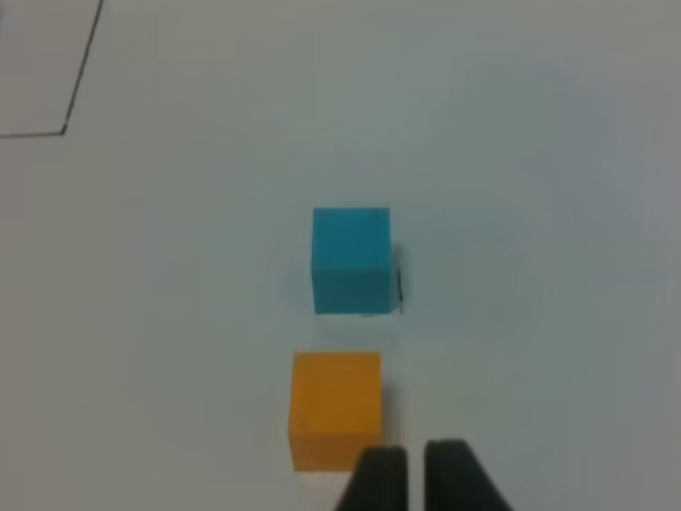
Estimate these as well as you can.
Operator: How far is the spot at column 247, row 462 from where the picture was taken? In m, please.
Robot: About 0.390 m
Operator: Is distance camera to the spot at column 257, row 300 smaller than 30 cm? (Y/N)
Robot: N
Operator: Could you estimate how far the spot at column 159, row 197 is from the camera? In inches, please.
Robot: About 19.7 in
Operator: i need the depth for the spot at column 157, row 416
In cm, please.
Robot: About 40.6 cm
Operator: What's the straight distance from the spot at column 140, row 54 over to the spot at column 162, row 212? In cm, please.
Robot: About 15.0 cm
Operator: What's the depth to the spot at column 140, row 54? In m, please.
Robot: About 0.586 m
